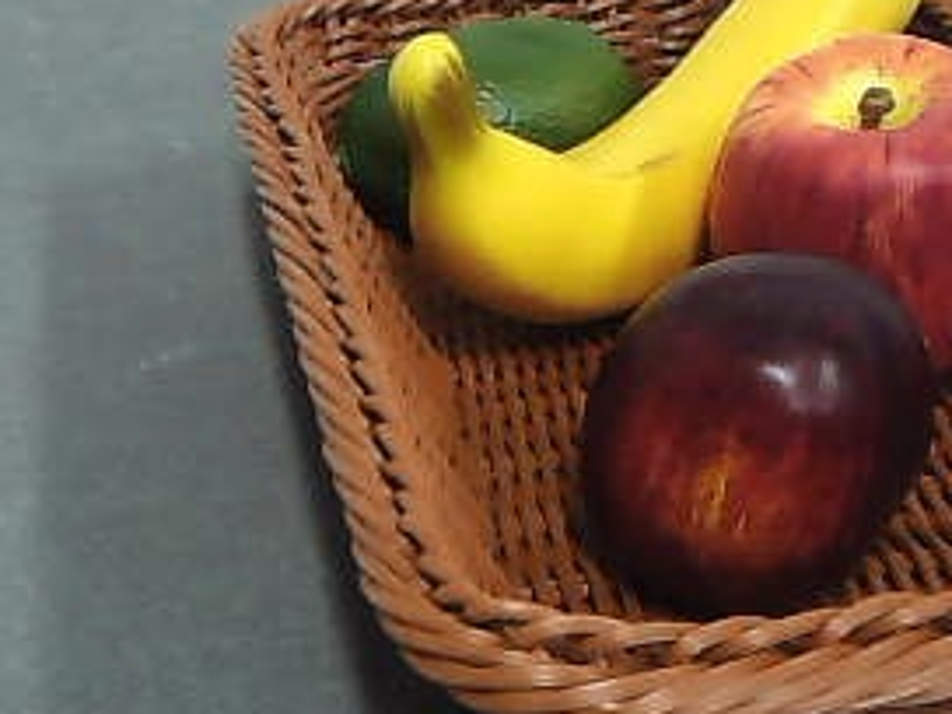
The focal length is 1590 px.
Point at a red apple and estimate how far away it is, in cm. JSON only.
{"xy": [883, 180], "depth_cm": 31.8}
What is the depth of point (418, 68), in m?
0.32
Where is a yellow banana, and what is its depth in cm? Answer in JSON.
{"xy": [659, 127], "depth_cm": 37.9}
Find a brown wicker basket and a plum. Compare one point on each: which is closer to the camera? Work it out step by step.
Brown wicker basket: pixel (834, 670), depth ≈ 21.3 cm
Plum: pixel (754, 428), depth ≈ 26.7 cm
Compare the depths: 21.3 < 26.7
Closer to the camera: brown wicker basket
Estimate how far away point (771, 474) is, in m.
0.27
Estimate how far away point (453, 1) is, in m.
0.44
